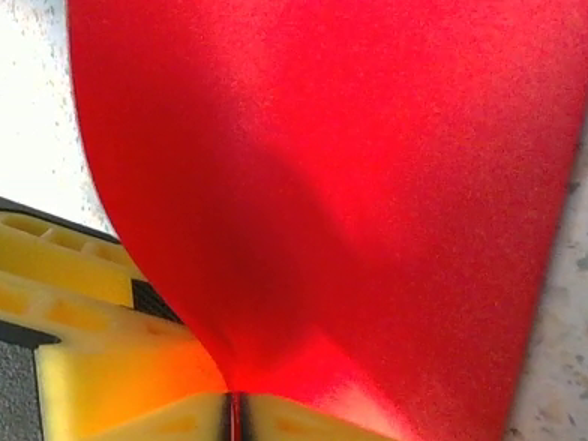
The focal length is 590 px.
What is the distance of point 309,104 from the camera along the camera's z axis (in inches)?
3.85

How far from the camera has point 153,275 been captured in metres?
0.12

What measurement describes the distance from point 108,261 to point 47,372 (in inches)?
1.84

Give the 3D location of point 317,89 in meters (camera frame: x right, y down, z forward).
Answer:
(0.004, -0.021, 0.096)

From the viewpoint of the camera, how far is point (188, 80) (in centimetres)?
12.3

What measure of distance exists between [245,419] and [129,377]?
2.2 centimetres

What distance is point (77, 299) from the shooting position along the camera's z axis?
10.1 cm

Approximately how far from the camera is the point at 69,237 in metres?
0.13

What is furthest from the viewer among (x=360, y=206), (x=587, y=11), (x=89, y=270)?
(x=89, y=270)

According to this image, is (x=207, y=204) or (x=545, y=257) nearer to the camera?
(x=545, y=257)

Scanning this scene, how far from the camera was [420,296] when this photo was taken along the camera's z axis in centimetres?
8.9

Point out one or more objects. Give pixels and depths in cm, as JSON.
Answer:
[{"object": "sheet", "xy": [345, 138], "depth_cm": 9.3}]

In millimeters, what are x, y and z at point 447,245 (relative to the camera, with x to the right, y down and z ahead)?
(21, 3, 84)

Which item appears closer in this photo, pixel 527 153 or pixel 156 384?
pixel 527 153

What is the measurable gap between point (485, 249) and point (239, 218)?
5.4 centimetres

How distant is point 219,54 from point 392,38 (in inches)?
1.66

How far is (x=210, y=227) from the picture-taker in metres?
0.13

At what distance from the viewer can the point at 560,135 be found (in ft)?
0.23
